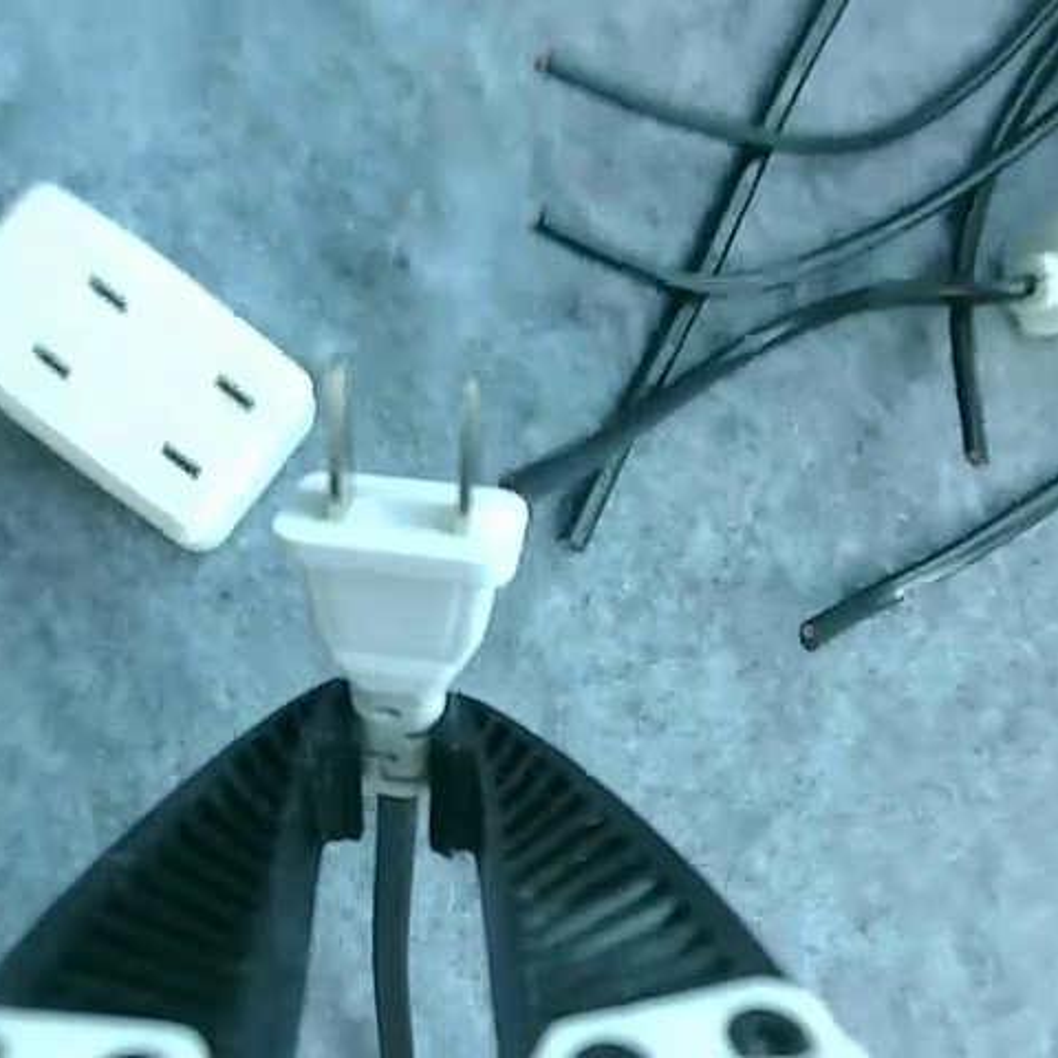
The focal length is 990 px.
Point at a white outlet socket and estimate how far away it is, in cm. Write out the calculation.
Position in the image: (117, 364)
Opposite edges: (40, 437), (173, 267)
Span in pixels = √((173 − 40)² + (437 − 267)²) = 216 px
True span ≈ 3.0 cm
Depth = focal length × true span / span in pixels = 990 × 3.0 / 216 = 13.8 cm
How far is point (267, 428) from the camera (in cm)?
14.0
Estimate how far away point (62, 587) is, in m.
0.151
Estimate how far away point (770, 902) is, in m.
0.172
